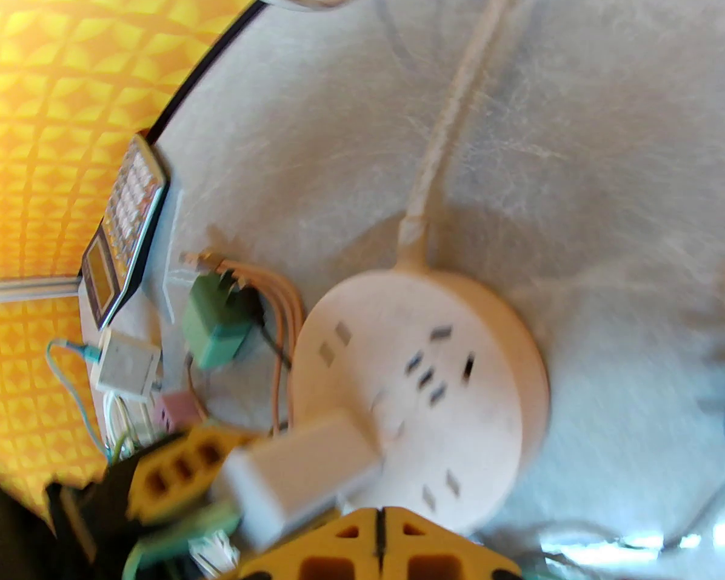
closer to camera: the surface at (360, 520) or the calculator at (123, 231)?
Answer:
Pretty sure it's the surface at (360, 520).
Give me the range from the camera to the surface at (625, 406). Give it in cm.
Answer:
I'd say 10.9 centimeters.
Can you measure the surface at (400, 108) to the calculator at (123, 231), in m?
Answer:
The distance is about 0.308 meters.
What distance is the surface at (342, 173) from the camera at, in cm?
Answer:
18.7 centimeters or so.
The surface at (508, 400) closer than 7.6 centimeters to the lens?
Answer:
No.
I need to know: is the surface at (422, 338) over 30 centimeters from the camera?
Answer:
No.
